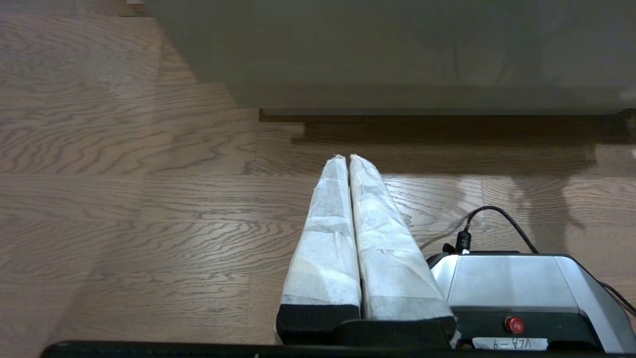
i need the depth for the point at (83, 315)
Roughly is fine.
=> 797 mm
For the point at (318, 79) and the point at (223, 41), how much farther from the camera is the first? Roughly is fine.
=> 123 mm
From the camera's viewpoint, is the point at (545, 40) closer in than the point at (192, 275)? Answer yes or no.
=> Yes
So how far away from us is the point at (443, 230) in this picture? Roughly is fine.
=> 847 mm
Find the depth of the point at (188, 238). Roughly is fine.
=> 835 mm
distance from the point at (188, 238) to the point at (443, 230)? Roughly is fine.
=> 669 mm
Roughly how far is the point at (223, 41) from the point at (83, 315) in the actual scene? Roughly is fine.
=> 751 mm
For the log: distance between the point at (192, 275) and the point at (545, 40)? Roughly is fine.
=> 905 mm
